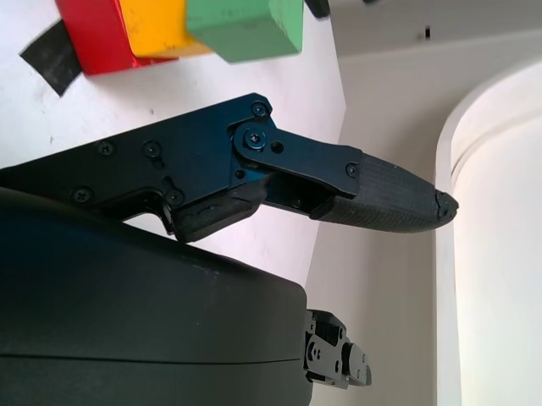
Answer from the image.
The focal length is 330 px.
Q: Distance between point (94, 22) and point (359, 301) please
(in metres) Round it. Digits only.
A: 0.69
Q: Distance between point (133, 60) and point (449, 361) please
(in metres) Round it. Digits only.
A: 0.64
Q: Distance between point (194, 90) and point (208, 245) please
(in metres) Round it. Digits only.
A: 0.17
Q: is the camera less than 0.2 meters away from point (449, 361)
(Y/N)
A: N
Q: Camera distance of point (208, 245)? (in metres) Round it. Digits only.
A: 0.38
Q: What depth does the camera see point (94, 22) at? (in metres) Round it. Digits only.
A: 0.20
